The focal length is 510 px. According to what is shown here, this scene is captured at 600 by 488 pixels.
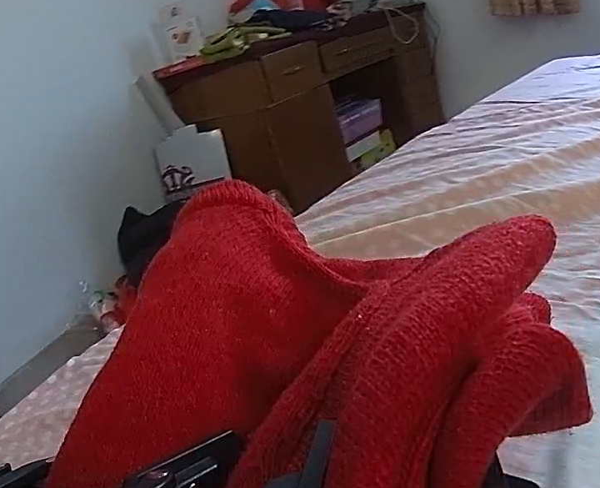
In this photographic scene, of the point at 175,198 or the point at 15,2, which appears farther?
the point at 175,198

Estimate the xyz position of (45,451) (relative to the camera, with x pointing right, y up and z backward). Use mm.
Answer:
(-190, -139, -316)

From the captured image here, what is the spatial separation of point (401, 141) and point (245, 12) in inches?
35.93

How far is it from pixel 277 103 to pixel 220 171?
354mm

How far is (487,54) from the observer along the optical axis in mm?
2163

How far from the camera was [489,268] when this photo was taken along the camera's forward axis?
0.118m

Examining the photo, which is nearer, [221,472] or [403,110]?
[221,472]

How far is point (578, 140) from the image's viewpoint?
534 millimetres

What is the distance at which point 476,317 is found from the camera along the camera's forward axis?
0.107 metres

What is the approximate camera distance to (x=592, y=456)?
21.0 centimetres

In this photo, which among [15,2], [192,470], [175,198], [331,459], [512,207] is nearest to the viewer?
[331,459]

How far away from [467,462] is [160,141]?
2059mm

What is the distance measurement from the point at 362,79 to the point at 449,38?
0.496 meters

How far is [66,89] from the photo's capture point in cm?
170.6

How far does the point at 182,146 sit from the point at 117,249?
0.462 m

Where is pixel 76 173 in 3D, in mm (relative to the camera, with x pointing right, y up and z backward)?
(-840, 276, -1778)

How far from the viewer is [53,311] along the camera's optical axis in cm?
174.5

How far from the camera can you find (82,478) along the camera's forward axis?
0.147 meters

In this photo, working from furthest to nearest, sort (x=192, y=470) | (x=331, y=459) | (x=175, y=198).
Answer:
(x=175, y=198) → (x=192, y=470) → (x=331, y=459)

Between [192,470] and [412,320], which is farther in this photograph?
[192,470]

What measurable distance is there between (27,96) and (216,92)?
2.307ft

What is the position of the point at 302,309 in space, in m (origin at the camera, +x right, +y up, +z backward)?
(0.001, -0.027, -0.212)

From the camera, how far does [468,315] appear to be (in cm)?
10.7
